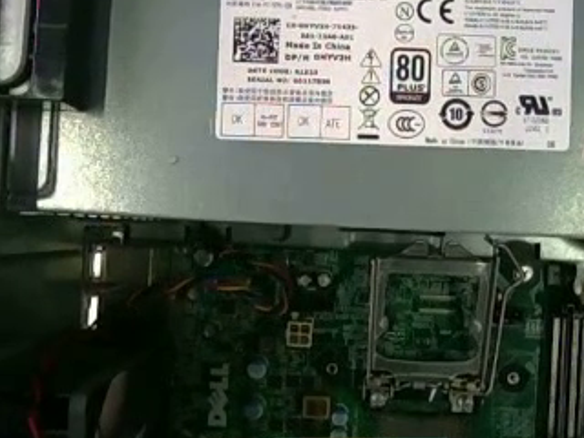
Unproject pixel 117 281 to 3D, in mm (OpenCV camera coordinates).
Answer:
(-66, 24, 276)

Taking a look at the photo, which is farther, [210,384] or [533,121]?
[210,384]

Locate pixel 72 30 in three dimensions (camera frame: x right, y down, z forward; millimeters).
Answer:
(-46, -39, 152)

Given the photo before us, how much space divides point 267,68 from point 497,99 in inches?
2.00

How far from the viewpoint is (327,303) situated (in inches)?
11.68

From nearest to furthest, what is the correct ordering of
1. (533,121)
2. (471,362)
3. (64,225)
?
(533,121)
(64,225)
(471,362)

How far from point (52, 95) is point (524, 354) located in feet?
0.73

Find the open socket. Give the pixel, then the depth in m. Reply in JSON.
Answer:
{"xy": [431, 331], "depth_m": 0.297}

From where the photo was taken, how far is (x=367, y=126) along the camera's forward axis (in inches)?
6.21

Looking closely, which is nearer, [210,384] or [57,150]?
[57,150]

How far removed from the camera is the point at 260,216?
0.521ft

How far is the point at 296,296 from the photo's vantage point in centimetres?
29.9

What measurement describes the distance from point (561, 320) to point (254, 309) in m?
0.13

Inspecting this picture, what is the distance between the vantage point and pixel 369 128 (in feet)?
0.52

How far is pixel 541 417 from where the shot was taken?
294 millimetres

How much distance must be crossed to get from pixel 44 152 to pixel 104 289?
0.397 ft

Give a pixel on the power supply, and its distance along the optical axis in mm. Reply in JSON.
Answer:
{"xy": [356, 50], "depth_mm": 158}

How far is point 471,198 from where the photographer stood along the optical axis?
157 mm

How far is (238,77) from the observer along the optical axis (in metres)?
0.16
